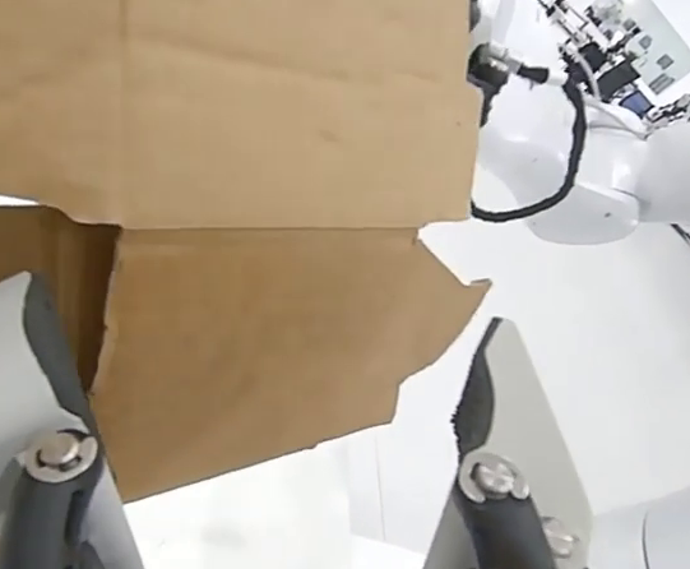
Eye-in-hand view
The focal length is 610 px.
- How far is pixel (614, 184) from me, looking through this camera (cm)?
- About 58.0 centimeters.
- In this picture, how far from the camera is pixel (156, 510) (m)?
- I'd say 0.374 meters.
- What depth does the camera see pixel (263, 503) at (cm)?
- 43.8 centimeters.
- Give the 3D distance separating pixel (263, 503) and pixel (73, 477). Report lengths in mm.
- It's about 386 millimeters.
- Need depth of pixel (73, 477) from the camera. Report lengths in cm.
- 7.7 centimeters or so.
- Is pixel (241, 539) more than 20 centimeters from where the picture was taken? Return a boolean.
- true
